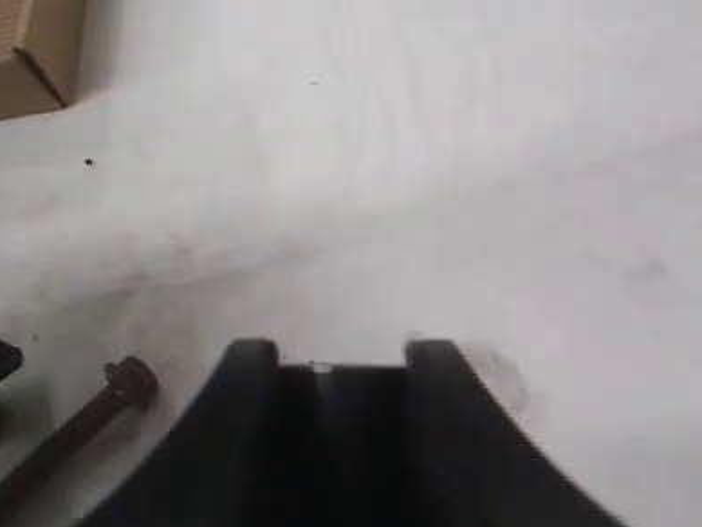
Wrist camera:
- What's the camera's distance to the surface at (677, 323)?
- about 28.2 centimetres
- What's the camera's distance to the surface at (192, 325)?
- about 32.3 centimetres
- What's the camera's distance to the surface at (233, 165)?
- about 34.9 centimetres
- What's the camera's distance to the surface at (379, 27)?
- about 36.1 centimetres
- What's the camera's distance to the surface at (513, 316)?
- about 29.6 centimetres
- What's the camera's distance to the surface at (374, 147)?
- about 33.7 centimetres
